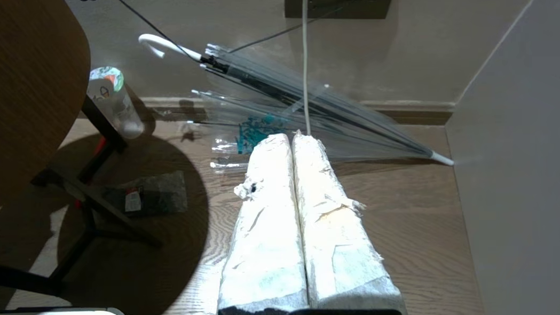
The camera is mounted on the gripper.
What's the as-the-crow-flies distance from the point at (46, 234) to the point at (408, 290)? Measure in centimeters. That's roughly 82.1 cm.
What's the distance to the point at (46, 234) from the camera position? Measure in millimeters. Close to 764 mm.
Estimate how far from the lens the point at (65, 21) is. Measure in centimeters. The point at (65, 21) sits about 36.4 cm away.
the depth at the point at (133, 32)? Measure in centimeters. Depth: 65.6 cm.
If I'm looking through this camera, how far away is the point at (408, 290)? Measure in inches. 28.3 in.
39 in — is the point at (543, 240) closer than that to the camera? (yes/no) Yes
